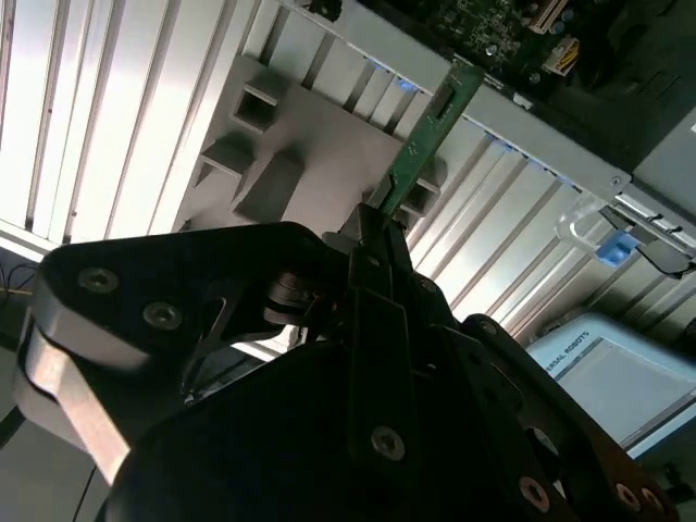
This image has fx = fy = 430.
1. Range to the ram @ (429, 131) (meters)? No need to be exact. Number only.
0.16
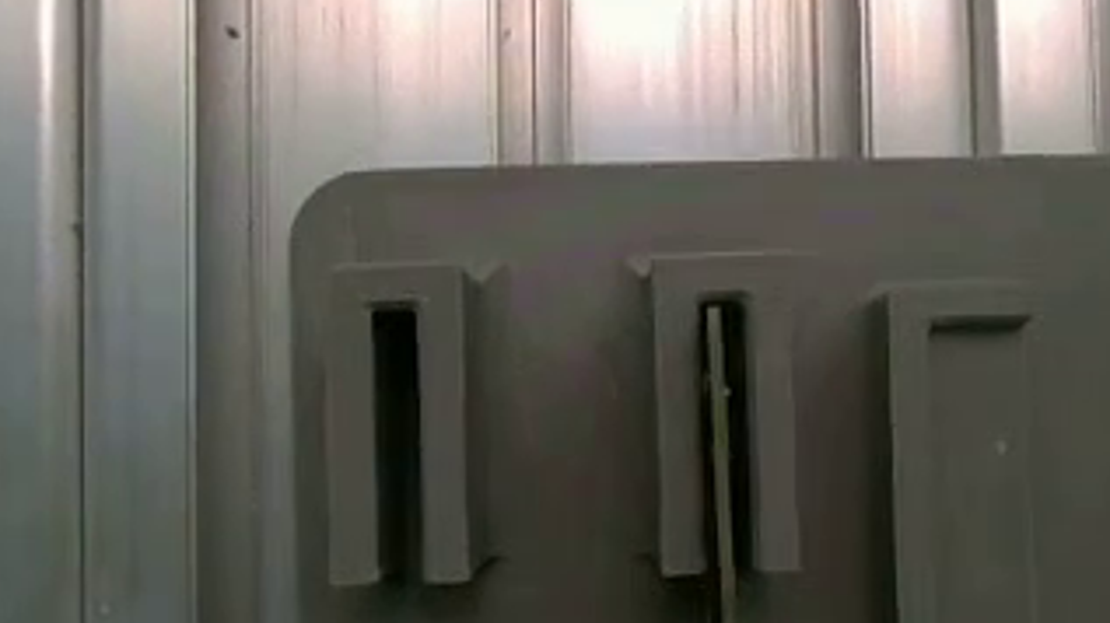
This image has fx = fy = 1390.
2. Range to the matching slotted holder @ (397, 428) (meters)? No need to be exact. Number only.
0.16
